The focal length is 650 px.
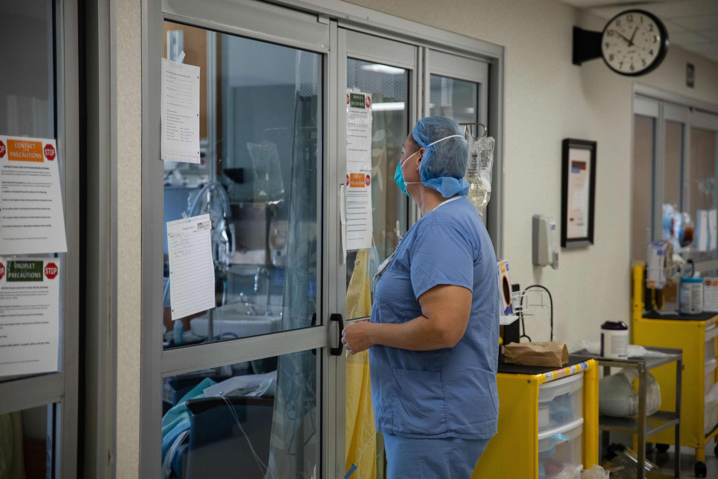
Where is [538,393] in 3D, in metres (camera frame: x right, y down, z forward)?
(0.67, 0.57, 2.40)

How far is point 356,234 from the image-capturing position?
257 centimetres

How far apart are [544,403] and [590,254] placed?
5.57 feet

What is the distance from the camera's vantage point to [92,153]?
173 centimetres

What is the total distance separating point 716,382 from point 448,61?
2.90 meters

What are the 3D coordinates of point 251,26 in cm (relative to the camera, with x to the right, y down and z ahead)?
(-36, -70, 214)

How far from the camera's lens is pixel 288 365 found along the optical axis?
239 centimetres

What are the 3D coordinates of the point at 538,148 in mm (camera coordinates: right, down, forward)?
(967, -487, 3473)

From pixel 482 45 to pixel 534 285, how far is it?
3.87 ft

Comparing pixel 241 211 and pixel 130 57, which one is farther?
pixel 241 211

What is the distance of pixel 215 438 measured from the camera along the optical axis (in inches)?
87.7

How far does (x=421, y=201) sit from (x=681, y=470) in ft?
9.47

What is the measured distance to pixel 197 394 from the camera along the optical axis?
7.02 ft

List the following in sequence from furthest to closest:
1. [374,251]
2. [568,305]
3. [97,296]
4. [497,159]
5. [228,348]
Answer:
[568,305], [497,159], [374,251], [228,348], [97,296]

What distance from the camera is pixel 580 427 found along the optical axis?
2.68 metres

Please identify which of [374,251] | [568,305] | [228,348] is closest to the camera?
[228,348]

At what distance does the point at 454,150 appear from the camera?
1852mm

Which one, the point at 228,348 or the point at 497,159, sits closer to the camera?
the point at 228,348

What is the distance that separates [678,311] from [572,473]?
211 centimetres

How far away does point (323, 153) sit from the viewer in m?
2.42

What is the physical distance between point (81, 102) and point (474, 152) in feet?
4.97

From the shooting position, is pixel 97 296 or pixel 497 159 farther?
pixel 497 159

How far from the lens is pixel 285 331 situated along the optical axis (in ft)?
7.59
